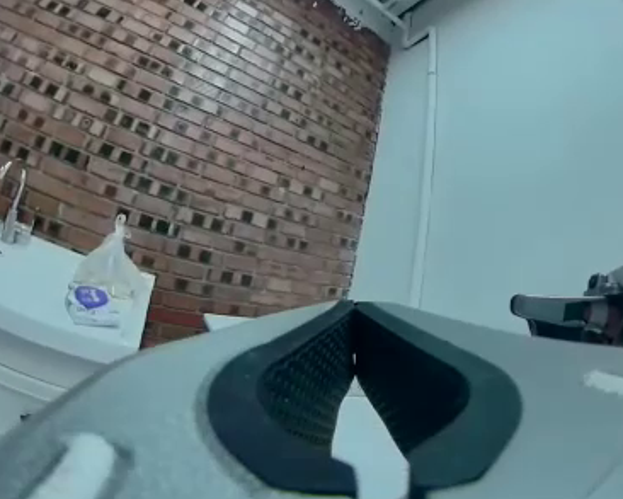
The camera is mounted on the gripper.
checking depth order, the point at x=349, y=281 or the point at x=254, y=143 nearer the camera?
the point at x=254, y=143

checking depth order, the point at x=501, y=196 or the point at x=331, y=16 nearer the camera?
the point at x=501, y=196

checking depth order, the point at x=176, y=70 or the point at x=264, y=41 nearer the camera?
the point at x=176, y=70

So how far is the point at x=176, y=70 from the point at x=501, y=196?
1277 mm

